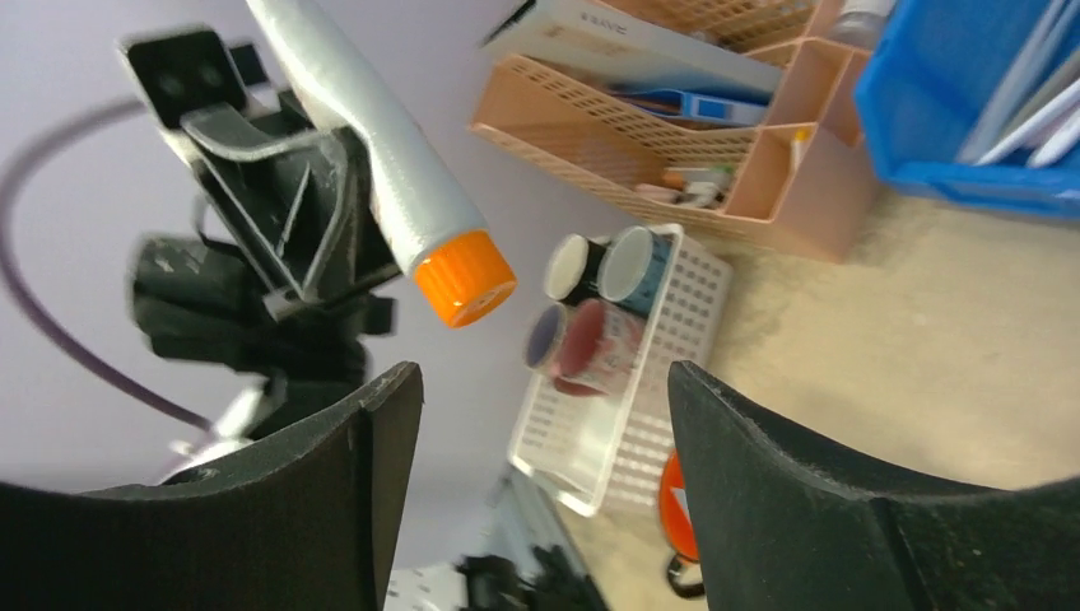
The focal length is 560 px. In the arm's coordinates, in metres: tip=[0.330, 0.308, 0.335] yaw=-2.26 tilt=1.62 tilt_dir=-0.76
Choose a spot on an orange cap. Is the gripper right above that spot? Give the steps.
Orange cap: pixel (465, 279)
Where the gripper would land: right of the image
Error right in the image ≈ -0.005 m
Error up in the image ≈ 0.026 m
Image right, in the arm's axes = (cos(yaw), sin(yaw)) = (cos(-2.26), sin(-2.26)) = (-0.636, -0.772)
Image up, in the arm's axes = (-sin(yaw), cos(yaw)) = (0.772, -0.636)
Move = error right × image right + error up × image up = -0.005 × (-0.636, -0.772) + 0.026 × (0.772, -0.636) = (0.023, -0.013) m
New position = tip + move = (0.330, 0.308) + (0.023, -0.013) = (0.353, 0.295) m
Distance to move = √(0.023² + (-0.013)²) = 0.026 m
Lined up (within 0.02 m)? 0.026 ≥ 0.02, so no
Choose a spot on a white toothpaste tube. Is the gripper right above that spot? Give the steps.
White toothpaste tube: pixel (383, 153)
Where the gripper would land: right of the image
Error right in the image ≈ 0.000 m
Error up in the image ≈ 0.058 m
Image right, in the arm's axes = (cos(yaw), sin(yaw)) = (cos(-2.26), sin(-2.26)) = (-0.636, -0.772)
Image up, in the arm's axes = (-sin(yaw), cos(yaw)) = (0.772, -0.636)
Move = error right × image right + error up × image up = 0.000 × (-0.636, -0.772) + 0.058 × (0.772, -0.636) = (0.045, -0.037) m
New position = tip + move = (0.330, 0.308) + (0.045, -0.037) = (0.375, 0.271) m
Distance to move = √(0.045² + (-0.037)²) = 0.058 m
Lined up (within 0.02 m)? 0.058 ≥ 0.02, so no
